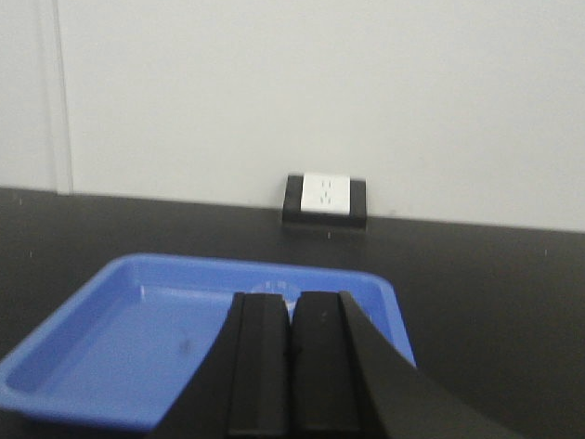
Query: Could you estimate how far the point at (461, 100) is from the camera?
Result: 79.0 centimetres
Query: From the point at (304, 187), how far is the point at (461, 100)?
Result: 30.9 centimetres
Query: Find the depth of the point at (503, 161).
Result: 81.7 centimetres
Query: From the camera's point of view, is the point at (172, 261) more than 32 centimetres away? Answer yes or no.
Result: yes
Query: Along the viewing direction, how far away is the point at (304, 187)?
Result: 81.6 centimetres
